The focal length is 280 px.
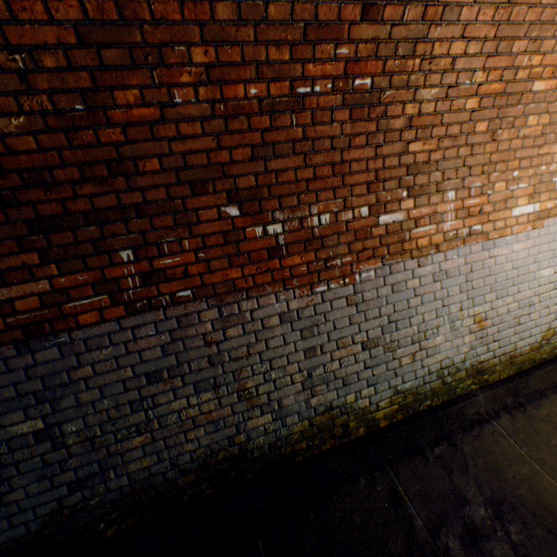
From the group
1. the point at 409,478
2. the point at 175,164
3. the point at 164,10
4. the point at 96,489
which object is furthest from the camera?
the point at 409,478

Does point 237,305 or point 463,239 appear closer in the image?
point 237,305

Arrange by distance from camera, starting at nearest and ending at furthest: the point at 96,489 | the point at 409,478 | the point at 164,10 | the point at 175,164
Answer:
1. the point at 164,10
2. the point at 175,164
3. the point at 96,489
4. the point at 409,478

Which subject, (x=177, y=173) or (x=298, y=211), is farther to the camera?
(x=298, y=211)

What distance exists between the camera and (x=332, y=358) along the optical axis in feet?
8.21

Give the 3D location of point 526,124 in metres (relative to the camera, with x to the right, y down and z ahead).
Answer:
(2.34, -1.46, 2.63)

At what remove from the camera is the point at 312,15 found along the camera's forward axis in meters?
1.68

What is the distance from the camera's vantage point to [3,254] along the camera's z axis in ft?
5.68

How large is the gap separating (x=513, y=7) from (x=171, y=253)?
3064 mm

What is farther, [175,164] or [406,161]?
[406,161]

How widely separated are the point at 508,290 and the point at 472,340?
0.69m

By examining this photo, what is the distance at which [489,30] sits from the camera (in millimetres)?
2076

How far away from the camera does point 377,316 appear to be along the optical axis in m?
2.58

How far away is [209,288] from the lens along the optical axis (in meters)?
2.13

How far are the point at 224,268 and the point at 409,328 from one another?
186 cm

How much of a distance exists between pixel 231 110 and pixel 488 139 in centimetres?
236

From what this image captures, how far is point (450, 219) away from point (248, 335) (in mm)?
2175

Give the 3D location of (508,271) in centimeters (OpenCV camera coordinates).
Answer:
(244, -7, 296)

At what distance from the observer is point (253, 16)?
1.60 metres

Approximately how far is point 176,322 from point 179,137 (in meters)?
1.28

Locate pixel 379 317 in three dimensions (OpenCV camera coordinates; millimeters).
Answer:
(933, 360, 2586)

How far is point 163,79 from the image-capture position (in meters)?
1.64

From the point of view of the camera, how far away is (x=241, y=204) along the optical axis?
208 cm
